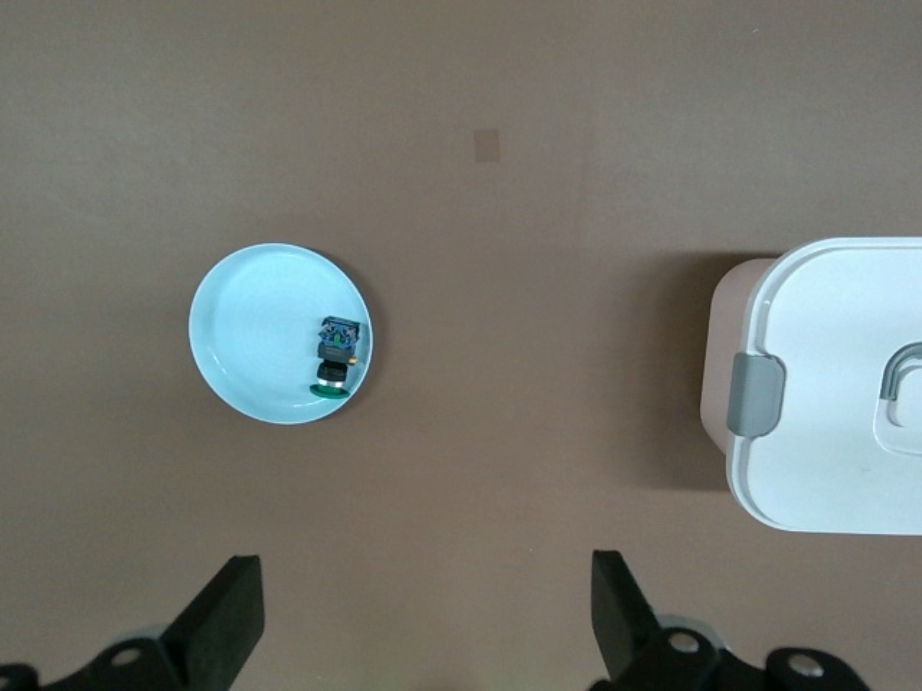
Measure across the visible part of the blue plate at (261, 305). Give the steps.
Real size ≈ 18.2 cm
Edge pixels: (268, 420), (293, 246)
Size in the image = √((293 − 268)² + (420 − 246)²) = 176 px
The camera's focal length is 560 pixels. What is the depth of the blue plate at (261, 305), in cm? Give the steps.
Depth = focal length × real size ÷ size in the image = 560 × 18.2 ÷ 176 = 57.9 cm
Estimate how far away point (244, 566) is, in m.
0.141
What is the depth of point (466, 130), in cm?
52.7
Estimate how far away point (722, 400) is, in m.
0.493
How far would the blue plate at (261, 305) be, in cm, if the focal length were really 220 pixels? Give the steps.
Depth = focal length × real size ÷ size in the image = 220 × 18.2 ÷ 176 = 22.8 cm
